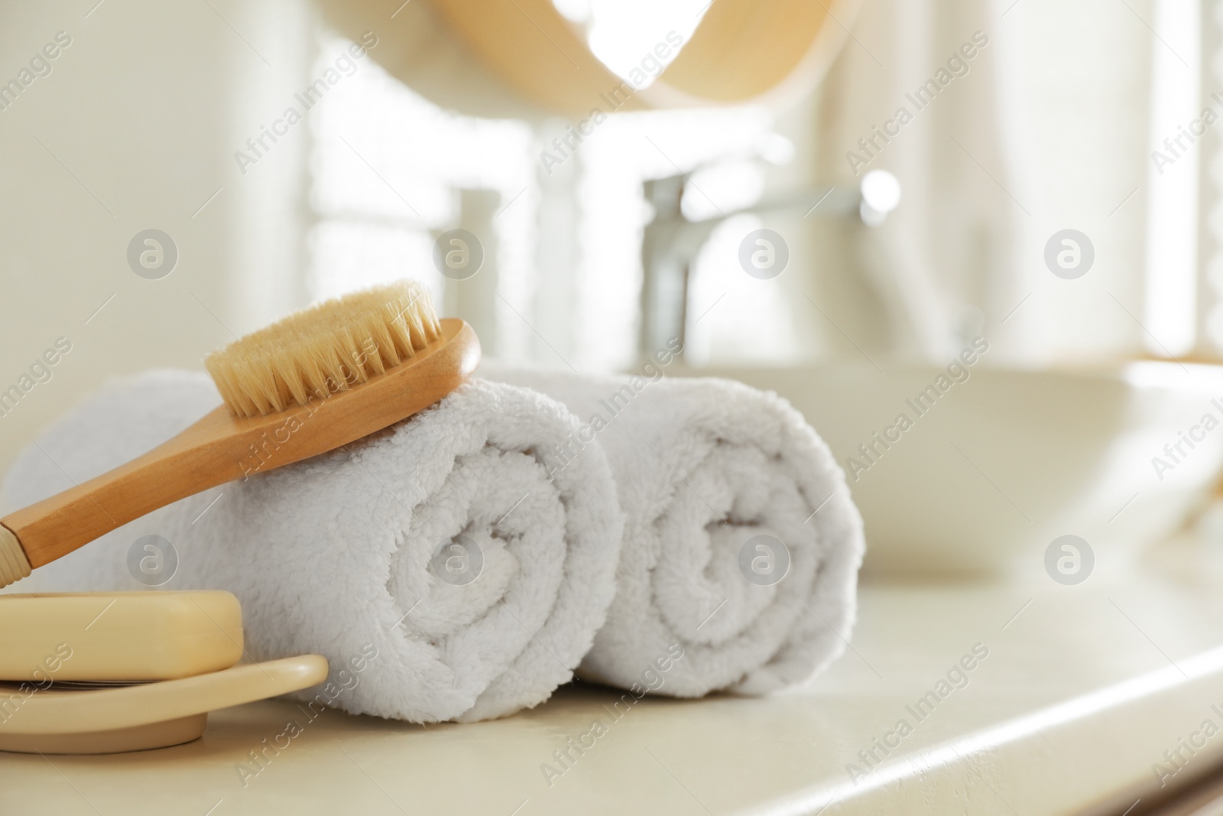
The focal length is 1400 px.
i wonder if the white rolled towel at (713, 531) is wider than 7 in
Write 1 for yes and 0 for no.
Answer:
0
